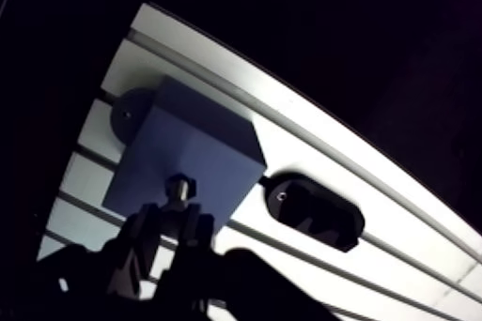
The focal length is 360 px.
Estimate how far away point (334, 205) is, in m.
0.30
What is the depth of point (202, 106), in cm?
23.1
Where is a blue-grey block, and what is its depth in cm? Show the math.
Pixel: (195, 140)
Endpoints: (134, 140), (243, 199)
Apparent span = sqrt((243 - 134)^2 + (199 - 140)^2) = 124 px
True span ≈ 7.3 cm
Distance from the camera = focal length * true span / apparent span = 360 * 7.3 / 124 = 21.2 cm
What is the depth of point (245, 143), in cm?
22.0
